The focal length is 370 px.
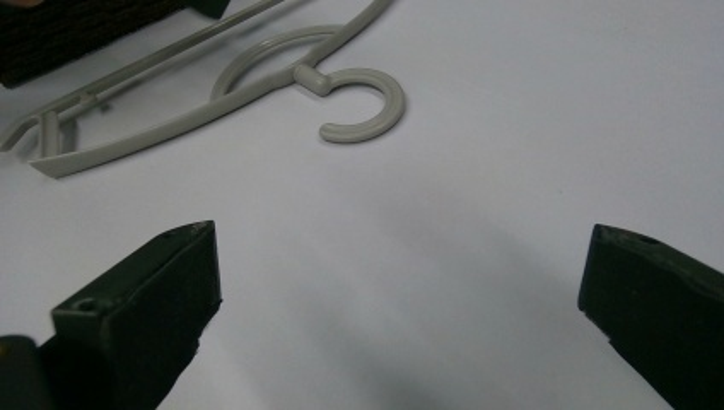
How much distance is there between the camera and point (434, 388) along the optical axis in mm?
133

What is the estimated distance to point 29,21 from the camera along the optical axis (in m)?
0.280

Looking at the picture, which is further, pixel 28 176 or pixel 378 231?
pixel 28 176

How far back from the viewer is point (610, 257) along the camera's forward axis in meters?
0.079

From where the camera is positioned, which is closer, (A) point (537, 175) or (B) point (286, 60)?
(A) point (537, 175)

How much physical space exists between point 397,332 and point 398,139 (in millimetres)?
111

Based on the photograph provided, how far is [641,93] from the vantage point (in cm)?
21.5

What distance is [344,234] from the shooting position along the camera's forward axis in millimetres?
177

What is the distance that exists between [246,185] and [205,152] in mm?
43

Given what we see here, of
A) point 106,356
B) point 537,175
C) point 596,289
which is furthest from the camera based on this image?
point 537,175

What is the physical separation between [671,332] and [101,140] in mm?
297

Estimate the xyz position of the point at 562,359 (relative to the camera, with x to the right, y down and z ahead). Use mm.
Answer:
(73, 56, 133)

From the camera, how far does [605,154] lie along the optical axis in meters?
0.190

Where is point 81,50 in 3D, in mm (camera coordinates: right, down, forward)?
(-234, -129, 307)

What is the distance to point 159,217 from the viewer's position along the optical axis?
197 millimetres

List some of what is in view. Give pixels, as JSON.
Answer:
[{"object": "hanger", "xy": [256, 84]}]

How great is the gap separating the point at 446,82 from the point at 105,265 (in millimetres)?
220

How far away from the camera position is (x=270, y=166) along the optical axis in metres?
0.211
